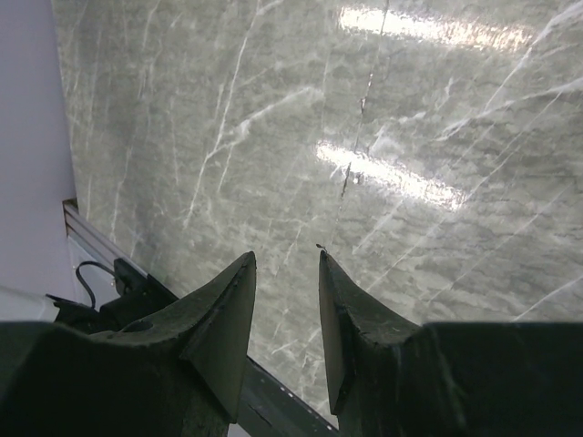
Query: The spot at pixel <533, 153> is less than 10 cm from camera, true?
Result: no
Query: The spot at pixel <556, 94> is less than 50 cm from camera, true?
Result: yes
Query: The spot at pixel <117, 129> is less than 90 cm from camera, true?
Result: yes
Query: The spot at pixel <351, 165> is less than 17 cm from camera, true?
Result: no
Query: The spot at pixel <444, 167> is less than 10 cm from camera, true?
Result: no
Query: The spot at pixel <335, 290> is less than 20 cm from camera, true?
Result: yes
